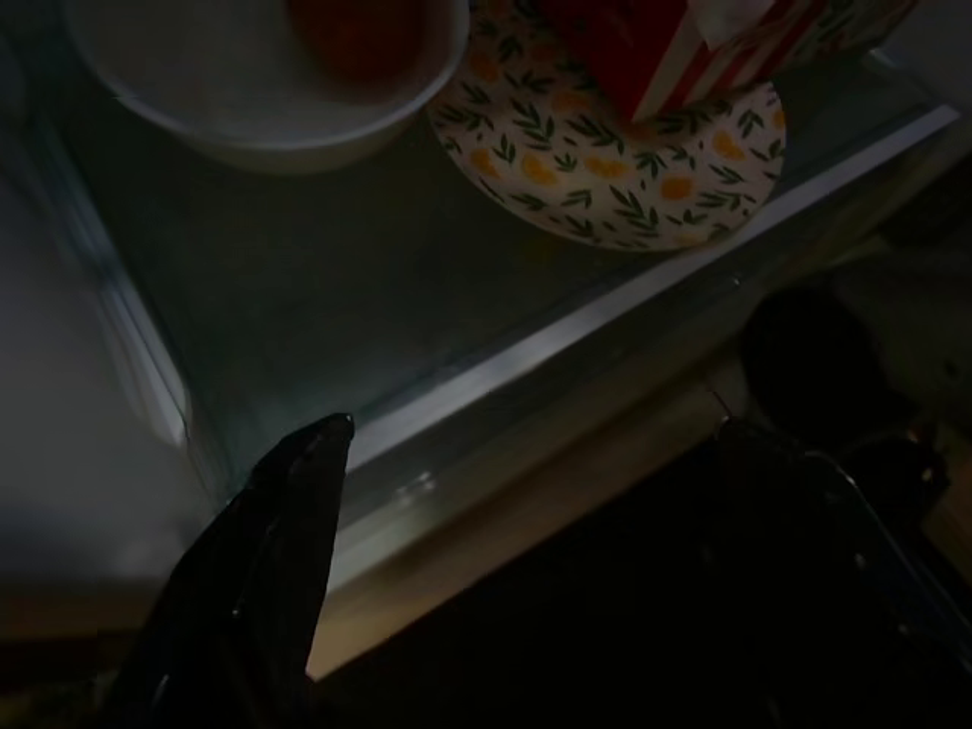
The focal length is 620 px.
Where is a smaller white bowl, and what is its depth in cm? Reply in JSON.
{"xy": [220, 72], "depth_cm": 25.3}
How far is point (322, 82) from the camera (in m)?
0.271
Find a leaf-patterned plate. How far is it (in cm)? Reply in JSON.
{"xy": [524, 122], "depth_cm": 29.6}
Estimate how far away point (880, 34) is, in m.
0.354
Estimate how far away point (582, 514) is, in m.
0.529
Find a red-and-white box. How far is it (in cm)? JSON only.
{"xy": [646, 52], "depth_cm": 26.6}
